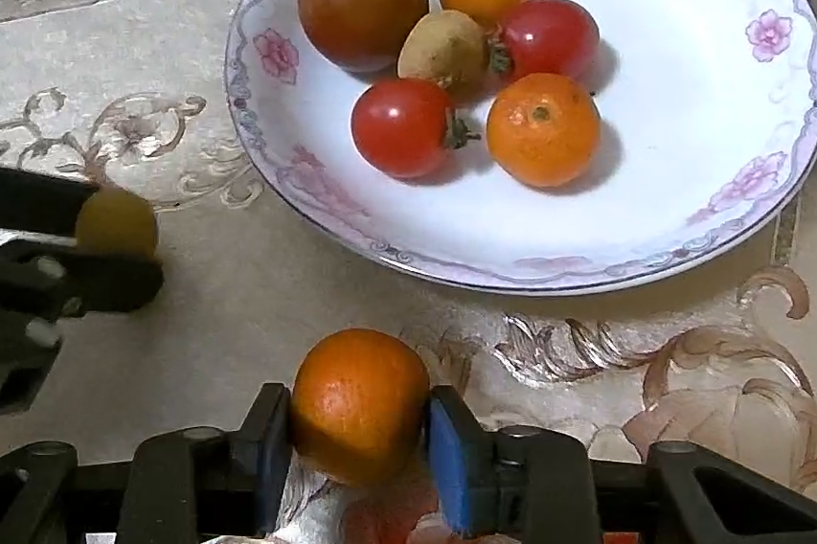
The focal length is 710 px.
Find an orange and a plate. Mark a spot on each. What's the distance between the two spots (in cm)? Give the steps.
Orange: at (362, 386), depth ≈ 12.5 cm
Plate: at (708, 83), depth ≈ 19.9 cm
Offset across the image ≈ 13.0 cm
Depth offset = 19.9 - 12.5 = 7.4 cm
Straight-line distance = √(offset across the image² + depth offset²) = √(13.0² + 7.4²) = 15.0 cm
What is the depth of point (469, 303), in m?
0.189
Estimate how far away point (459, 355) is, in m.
0.181
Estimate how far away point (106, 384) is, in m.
0.192
